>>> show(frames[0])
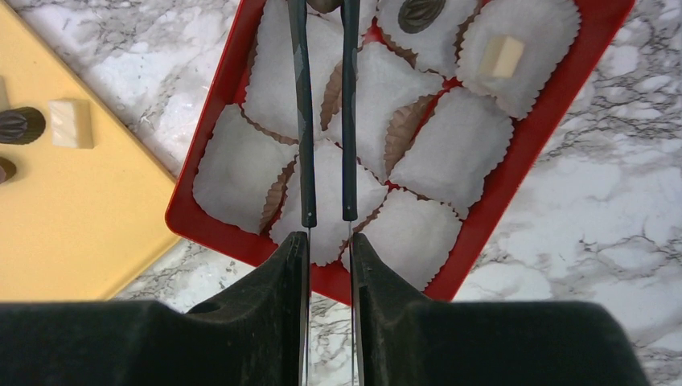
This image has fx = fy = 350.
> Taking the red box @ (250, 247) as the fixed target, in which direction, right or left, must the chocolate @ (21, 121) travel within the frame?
Right.
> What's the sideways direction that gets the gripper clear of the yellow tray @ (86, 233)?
Right.
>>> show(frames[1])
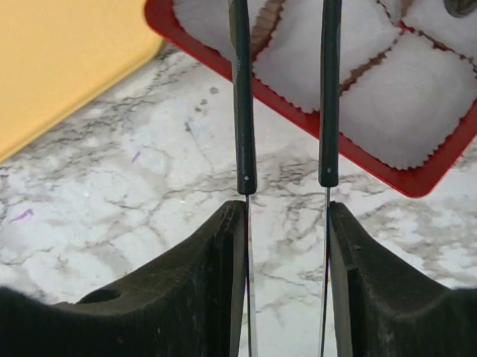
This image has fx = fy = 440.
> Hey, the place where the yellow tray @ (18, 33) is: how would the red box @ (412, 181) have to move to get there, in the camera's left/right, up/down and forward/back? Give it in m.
Left 0.28 meters, up 0.10 meters, forward 0.04 meters.
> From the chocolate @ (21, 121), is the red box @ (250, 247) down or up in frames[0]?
Down.
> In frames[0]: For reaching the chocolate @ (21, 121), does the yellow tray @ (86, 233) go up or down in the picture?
Up.
